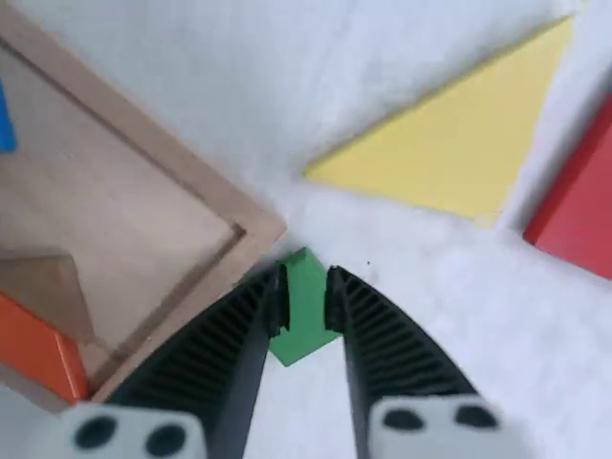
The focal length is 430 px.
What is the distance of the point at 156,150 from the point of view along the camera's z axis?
0.489ft

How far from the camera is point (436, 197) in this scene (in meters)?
0.151

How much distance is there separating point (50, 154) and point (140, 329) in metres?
0.072

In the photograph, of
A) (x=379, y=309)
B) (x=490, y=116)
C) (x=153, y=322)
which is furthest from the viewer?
(x=153, y=322)

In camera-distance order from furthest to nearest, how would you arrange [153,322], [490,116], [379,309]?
[153,322] > [490,116] > [379,309]

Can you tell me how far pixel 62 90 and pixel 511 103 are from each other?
14.9 centimetres

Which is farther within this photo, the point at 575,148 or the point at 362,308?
the point at 575,148

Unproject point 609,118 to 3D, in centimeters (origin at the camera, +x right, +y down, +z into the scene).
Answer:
(10.3, -3.5, 14.4)

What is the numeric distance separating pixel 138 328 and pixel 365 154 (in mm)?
110

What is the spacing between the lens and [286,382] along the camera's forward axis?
17.8 cm

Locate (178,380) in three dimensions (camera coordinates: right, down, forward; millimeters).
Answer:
(-25, 32, 89)

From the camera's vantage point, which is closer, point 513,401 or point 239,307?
point 239,307

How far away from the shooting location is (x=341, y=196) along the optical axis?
157mm

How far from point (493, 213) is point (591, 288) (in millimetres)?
51

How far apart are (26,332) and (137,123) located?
8.8cm

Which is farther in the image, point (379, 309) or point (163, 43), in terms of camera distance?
point (163, 43)

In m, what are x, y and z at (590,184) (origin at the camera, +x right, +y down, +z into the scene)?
(0.097, -0.013, 0.147)

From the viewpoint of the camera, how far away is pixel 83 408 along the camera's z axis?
0.250 feet

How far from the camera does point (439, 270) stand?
0.163 meters

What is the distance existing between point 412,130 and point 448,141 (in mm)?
13

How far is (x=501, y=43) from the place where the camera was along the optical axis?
0.144 meters

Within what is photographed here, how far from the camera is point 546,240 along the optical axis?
0.497ft

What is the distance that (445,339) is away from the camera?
0.171 meters
